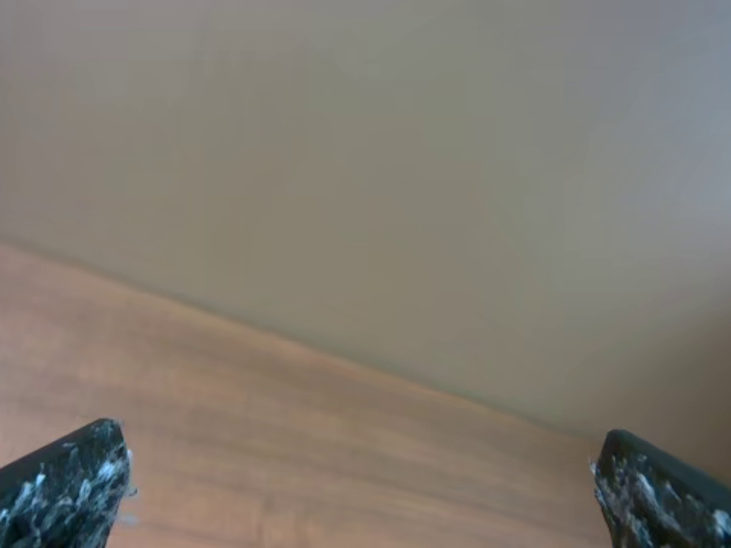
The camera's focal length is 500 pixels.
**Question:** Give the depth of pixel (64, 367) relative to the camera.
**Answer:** ~44.0 centimeters.

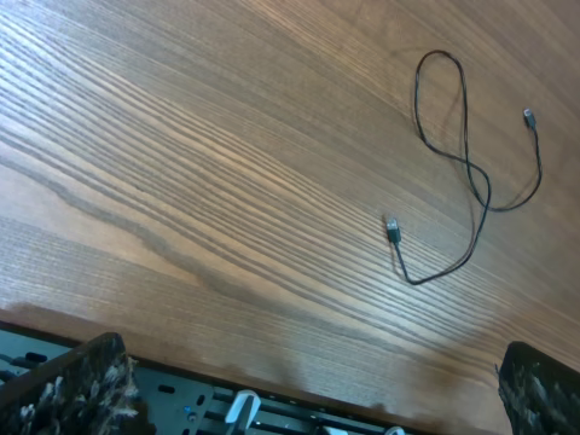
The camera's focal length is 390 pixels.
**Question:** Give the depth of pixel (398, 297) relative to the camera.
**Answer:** ~47.3 centimeters.

